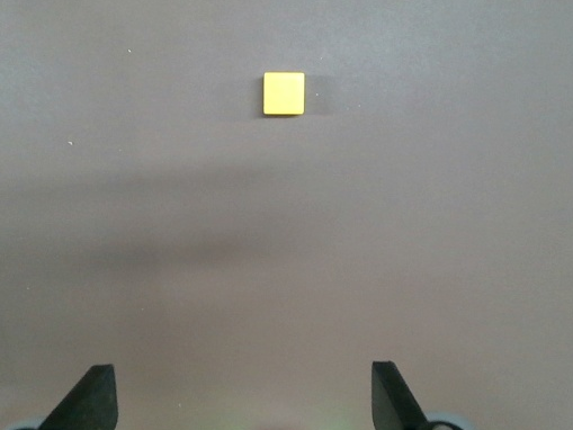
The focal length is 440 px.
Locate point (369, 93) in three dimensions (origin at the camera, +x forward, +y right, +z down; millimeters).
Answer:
(578, 110, -160)

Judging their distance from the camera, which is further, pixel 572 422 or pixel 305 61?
pixel 572 422

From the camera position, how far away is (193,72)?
0.57 m

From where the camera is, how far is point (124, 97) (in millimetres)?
580

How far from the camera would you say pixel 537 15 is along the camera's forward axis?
553 mm

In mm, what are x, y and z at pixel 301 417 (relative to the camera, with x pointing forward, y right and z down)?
(701, 23, 325)

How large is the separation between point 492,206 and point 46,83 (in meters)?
0.64

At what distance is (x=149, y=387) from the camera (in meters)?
0.69

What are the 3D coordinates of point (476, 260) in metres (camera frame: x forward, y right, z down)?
(0.634, 0.274, 0.066)

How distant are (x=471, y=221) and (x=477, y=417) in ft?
1.07

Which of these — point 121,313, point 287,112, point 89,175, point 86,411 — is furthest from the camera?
point 121,313

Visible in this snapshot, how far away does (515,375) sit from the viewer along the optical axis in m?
0.68

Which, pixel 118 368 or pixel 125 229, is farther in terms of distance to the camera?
pixel 118 368

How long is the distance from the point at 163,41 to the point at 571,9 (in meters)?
0.52

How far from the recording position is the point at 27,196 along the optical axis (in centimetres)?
61.4

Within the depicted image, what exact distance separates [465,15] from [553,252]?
352 millimetres

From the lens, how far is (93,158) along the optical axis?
1.970 feet

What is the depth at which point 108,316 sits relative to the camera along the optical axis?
2.166 feet

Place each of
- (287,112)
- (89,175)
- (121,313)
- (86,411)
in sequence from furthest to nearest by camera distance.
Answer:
(121,313) > (89,175) > (287,112) > (86,411)

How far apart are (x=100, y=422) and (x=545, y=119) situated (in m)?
0.63

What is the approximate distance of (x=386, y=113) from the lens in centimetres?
58.4

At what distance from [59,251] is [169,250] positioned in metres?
0.17

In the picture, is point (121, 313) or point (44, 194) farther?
point (121, 313)
